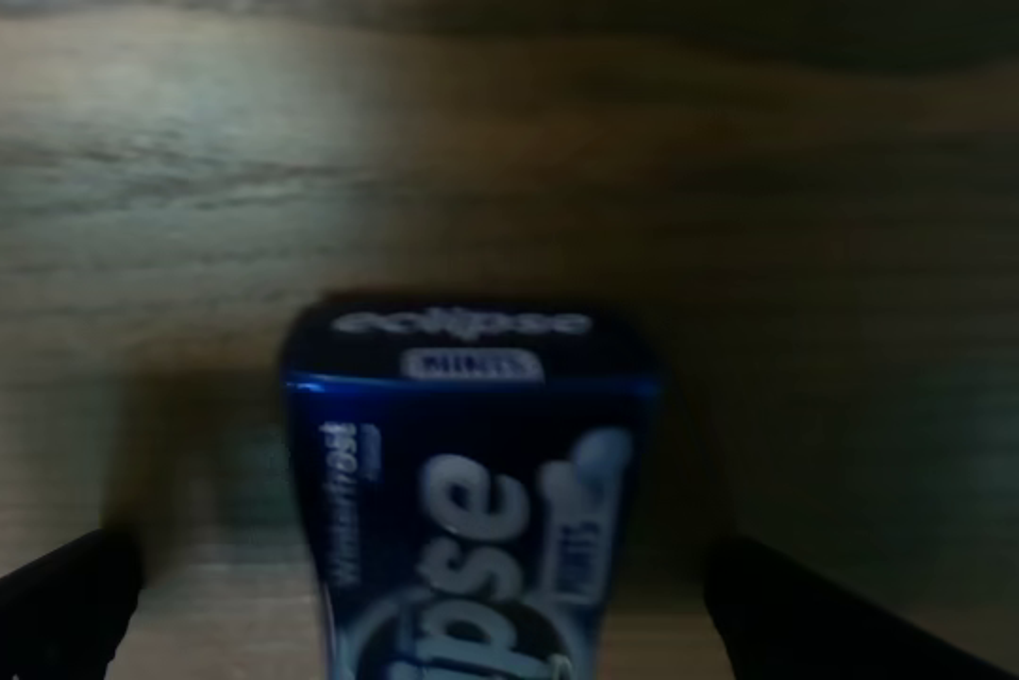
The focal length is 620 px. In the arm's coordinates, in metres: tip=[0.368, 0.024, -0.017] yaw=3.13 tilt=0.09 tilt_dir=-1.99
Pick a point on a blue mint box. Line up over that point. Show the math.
Blue mint box: at (468, 475)
Going straight down, the gripper lands at: (428, 535)
Offset right in the image ~ 0.003 m
Offset up in the image ~ 0.029 m
Image right, in the arm's axes = (cos(yaw), sin(yaw)) = (cos(3.13), sin(3.13)) = (-1.000, 0.012)
Image up, in the arm's axes = (-sin(yaw), cos(yaw)) = (-0.012, -1.000)
Move = offset right * image right + offset up * image up = 0.003 * (-1.000, 0.012) + 0.029 * (-0.012, -1.000) = (-0.003, -0.029) m
New position = tip + move = (0.368, 0.024) + (-0.003, -0.029) = (0.365, -0.005) m
Length of the move = sqrt((-0.003)**2 + (-0.029)**2) = 0.029 m
Lined up already (within 0.02 m)? 0.029 >= 0.02, so no
